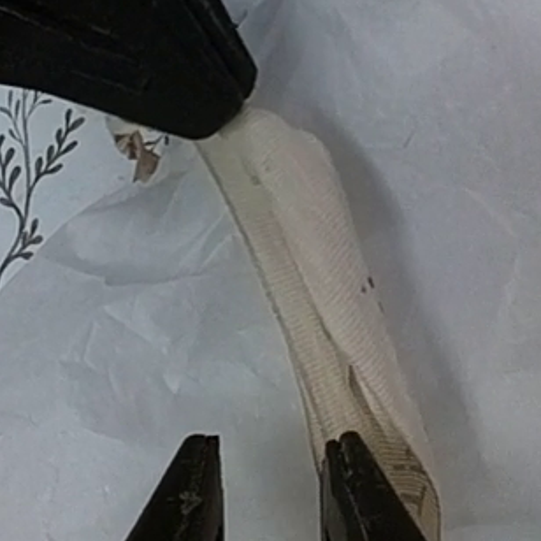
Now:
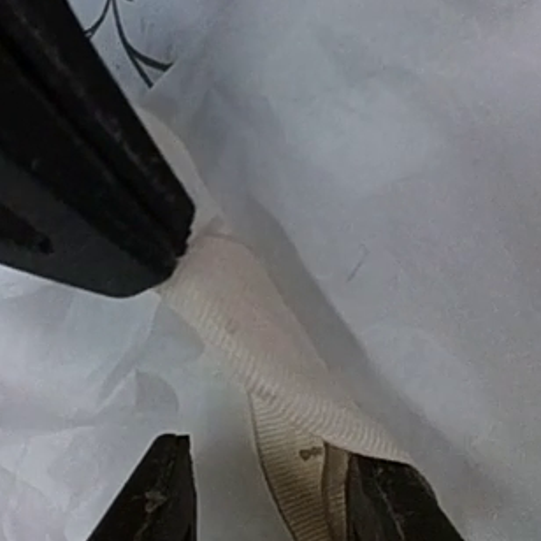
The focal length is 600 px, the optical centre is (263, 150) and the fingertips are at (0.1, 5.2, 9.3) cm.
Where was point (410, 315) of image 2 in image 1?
[451, 170]
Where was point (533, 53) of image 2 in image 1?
out of view
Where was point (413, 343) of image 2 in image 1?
[455, 193]
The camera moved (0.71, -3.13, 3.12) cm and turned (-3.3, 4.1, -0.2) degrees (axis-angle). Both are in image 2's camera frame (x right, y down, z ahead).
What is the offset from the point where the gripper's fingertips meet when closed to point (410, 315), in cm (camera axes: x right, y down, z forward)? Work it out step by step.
Same point in image 1: (451, 170)
Lens distortion: small
Without the rotation = (451, 170) rotated by (3.3, -4.1, 0.2) degrees = (405, 136)
Disparity in y = 136 − 315 = -179 px
Pixels from centre = 136 − 150 = -14 px
Depth = (focal length × move down − pixels from centre × move ahead) ÷ disparity = (600 × (-3.13) − (-14) × 3.12) ÷ (-179) = (-1878 − (-43.68)) ÷ (-179) = -1834.32 ÷ (-179) = 10.2 cm
Right of the camera ≈ 2.6 cm
Down from the camera ≈ 3.0 cm
Offset = (right, down, depth) − fingertips = (2.6, 3.0, 10.2) − (0.1, 5.2, 9.3) = (2.5, -2.2, 0.9) cm
Would closing now pinch that exact spot? no
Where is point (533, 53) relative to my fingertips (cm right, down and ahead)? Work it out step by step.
Same point in image 1: out of view, so can't triangulate
Depth by eye ≈ 9.0 cm
Right of the camera ≈ 4.4 cm
Down from the camera ≈ -1.6 cm
Offset = (right, down, depth) − fingertips = (4.4, -1.6, 9.0) − (0.1, 5.2, 9.3) = (4.3, -6.8, -0.3) cm
Would closing now pinch that exact spot? no
